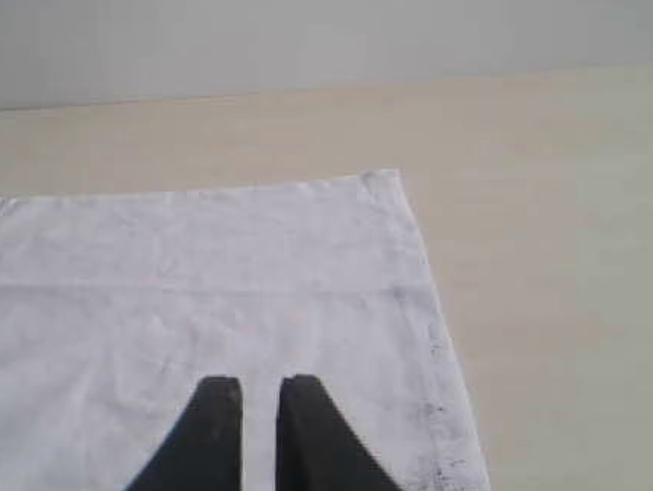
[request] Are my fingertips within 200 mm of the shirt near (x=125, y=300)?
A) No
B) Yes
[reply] A
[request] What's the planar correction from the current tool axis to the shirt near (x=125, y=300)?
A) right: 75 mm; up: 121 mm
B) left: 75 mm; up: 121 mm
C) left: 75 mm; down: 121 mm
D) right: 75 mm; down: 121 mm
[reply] C
